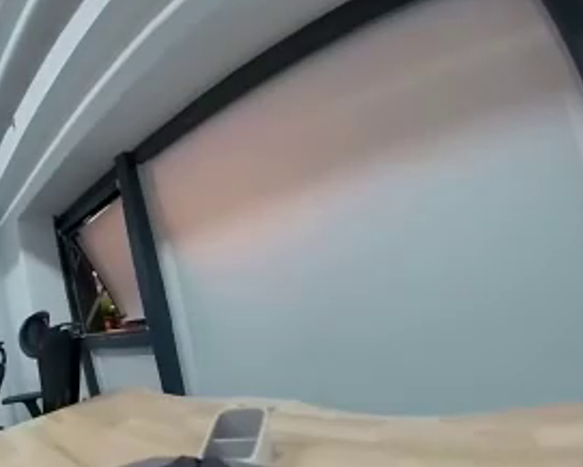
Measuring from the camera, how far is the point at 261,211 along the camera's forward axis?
3.911 ft

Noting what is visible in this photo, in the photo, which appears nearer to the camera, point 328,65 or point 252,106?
point 328,65

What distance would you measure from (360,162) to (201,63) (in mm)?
620

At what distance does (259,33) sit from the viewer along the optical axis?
1.008 metres

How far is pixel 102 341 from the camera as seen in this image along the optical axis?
1.642 meters

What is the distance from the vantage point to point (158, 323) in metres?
1.345

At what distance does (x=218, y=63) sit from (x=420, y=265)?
3.018ft

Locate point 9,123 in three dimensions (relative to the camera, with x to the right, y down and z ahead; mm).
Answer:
(-1207, -566, 1105)

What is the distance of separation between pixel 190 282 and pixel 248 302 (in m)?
0.322

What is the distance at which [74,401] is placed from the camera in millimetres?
1065

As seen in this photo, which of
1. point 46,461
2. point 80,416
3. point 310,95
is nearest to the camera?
point 46,461

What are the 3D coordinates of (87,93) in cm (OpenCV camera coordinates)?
(-84.2, -65.5, 121.4)

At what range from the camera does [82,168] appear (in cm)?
143.6

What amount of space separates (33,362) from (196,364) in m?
1.356

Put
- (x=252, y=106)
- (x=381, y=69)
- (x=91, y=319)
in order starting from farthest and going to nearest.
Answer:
(x=91, y=319) > (x=252, y=106) > (x=381, y=69)

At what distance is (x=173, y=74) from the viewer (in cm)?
105.6

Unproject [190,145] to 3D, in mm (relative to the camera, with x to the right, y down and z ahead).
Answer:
(-414, -388, 1346)

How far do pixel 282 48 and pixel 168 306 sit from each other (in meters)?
1.169

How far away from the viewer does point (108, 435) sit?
60.6 centimetres

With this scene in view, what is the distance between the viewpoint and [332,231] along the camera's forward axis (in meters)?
1.071

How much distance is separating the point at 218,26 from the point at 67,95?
780 mm

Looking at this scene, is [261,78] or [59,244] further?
[59,244]

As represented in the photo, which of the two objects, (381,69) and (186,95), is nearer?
(381,69)
